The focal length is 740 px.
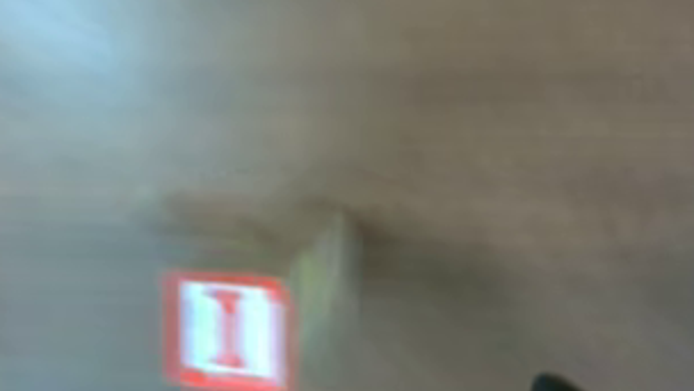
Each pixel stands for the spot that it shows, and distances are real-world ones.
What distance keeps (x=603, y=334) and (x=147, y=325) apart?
165 mm

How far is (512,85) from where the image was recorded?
25.4cm

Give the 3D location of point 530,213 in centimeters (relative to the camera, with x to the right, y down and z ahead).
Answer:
(6.0, 0.6, 26.0)

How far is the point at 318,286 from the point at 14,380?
0.14m

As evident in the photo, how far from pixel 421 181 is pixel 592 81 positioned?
64 millimetres

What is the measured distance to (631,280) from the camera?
0.847ft

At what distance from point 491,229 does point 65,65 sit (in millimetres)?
172

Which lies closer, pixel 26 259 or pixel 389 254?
pixel 389 254

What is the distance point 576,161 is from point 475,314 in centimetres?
6.2

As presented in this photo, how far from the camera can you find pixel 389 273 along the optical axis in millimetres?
271

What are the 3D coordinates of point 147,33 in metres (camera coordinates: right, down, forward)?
(-0.076, -0.062, 0.271)

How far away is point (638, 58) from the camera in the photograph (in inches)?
9.74

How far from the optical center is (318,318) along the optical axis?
277 mm

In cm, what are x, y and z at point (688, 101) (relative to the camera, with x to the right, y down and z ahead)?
(10.6, -3.0, 24.7)

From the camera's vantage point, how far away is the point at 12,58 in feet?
0.93

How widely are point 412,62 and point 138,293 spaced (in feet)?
0.45

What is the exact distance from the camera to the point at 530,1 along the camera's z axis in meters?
0.25

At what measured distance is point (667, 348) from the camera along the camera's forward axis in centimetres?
26.0

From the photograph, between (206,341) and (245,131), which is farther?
(245,131)

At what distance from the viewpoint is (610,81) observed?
250 millimetres

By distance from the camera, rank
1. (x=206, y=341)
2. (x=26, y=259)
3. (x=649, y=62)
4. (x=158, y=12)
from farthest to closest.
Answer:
(x=26, y=259) → (x=158, y=12) → (x=649, y=62) → (x=206, y=341)

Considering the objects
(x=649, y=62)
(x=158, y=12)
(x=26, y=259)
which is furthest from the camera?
(x=26, y=259)

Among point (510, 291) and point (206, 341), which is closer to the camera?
point (206, 341)
